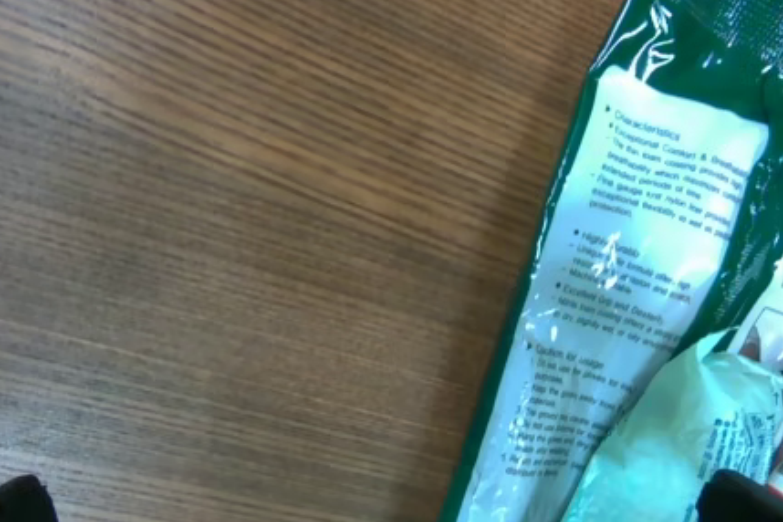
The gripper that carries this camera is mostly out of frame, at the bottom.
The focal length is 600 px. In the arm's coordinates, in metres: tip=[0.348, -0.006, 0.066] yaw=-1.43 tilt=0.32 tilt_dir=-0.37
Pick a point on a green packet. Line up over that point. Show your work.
Green packet: at (756, 212)
Spot straight below the gripper: (342, 367)
Offset right in the picture ≈ 0.116 m
Offset up in the picture ≈ 0.045 m
Picture right, in the arm's axes = (cos(yaw), sin(yaw)) = (cos(-1.43), sin(-1.43)) = (0.140, -0.990)
Picture up, in the arm's axes = (-sin(yaw), cos(yaw)) = (0.990, 0.140)
Move = offset right × picture right + offset up × picture up = 0.116 × (0.140, -0.990) + 0.045 × (0.990, 0.140) = (0.061, -0.109) m
Goal = tip + move = (0.348, -0.006) + (0.061, -0.109) = (0.409, -0.115) m
Length of the move = √(0.061² + (-0.109)²) = 0.125 m
Lined up before the move (within 0.02 m)? 0.125 ≥ 0.02, so no
